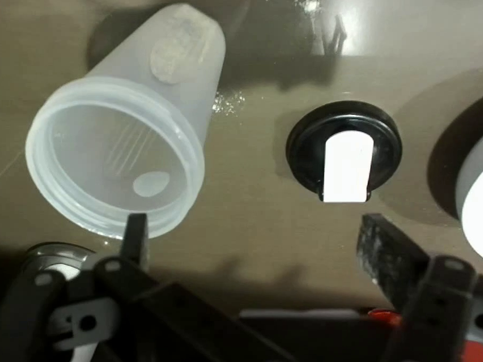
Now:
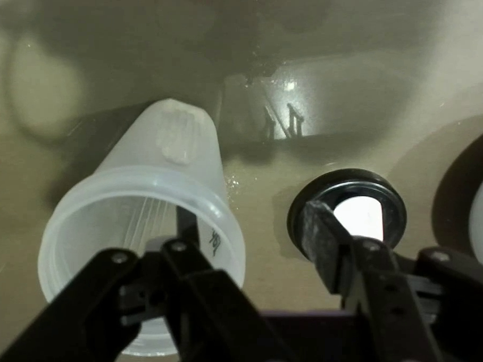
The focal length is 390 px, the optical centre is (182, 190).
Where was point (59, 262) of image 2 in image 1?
[48, 154]
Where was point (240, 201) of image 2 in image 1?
[244, 117]
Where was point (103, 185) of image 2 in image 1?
[87, 93]
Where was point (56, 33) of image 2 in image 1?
out of view
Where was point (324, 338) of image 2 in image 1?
on the gripper
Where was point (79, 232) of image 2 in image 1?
[71, 129]
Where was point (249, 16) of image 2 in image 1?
out of view
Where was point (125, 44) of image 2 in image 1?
out of view
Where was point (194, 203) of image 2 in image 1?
[161, 125]
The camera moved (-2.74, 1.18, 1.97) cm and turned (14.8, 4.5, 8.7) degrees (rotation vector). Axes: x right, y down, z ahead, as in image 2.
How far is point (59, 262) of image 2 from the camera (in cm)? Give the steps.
Match in image 1: (48, 154)
Lens distortion: small
With the camera's turn undone = (48, 154) rotated by (-14.8, -4.5, -8.7) degrees = (14, 280)
Shift in x = 14 − 59 = -45 px
Pixels from centre = 14 − 182 = -168 px
Depth = (focal length × move right − pixels from centre × move ahead) / shift = (390 × (-2.74) − (-168) × 1.97) / (-45) = (-1068.6 − (-330.96)) / (-45) = -737.64 / (-45) = 16.4 cm
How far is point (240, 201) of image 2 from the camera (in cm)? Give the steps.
Match in image 1: (244, 117)
Lens distortion: small
With the camera's turn undone = (244, 117) rotated by (-14.8, -4.5, -8.7) degrees = (208, 212)
Shift in x = 208 − 240 = -32 px
Pixels from centre = 208 − 182 = 26 px
Depth = (focal length × move right − pixels from centre × move ahead) / shift = (390 × (-2.74) − 26 × 1.97) / (-32) = (-1068.6 − 51.22) / (-32) = -1119.82 / (-32) = 35.0 cm
